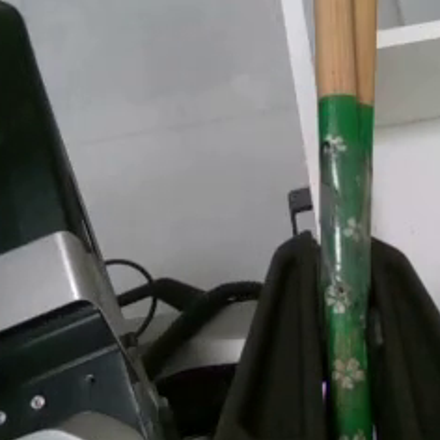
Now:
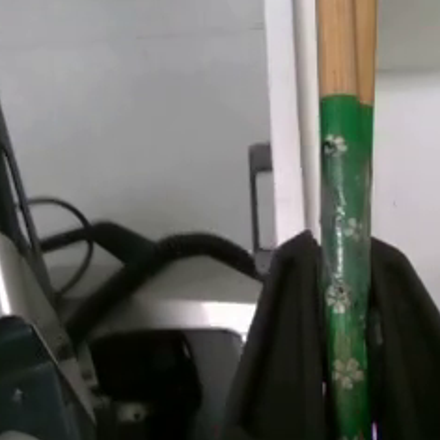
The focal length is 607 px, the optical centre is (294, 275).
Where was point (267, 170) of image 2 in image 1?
[306, 209]
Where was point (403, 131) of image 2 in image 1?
[413, 172]
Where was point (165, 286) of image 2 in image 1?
[218, 329]
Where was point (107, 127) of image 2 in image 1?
[154, 205]
